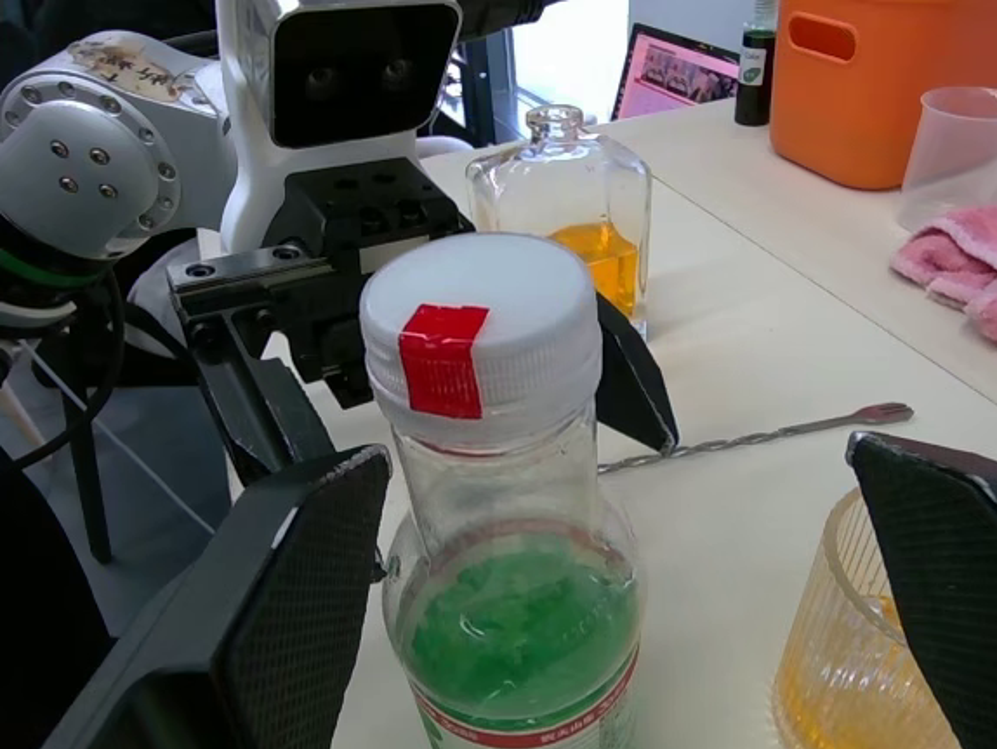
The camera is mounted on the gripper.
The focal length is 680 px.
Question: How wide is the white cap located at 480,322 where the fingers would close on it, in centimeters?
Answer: roughly 3.5 centimeters

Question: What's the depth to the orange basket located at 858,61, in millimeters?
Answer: roughly 518 millimeters

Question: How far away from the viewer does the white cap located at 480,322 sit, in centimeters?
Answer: roughly 9.6 centimeters

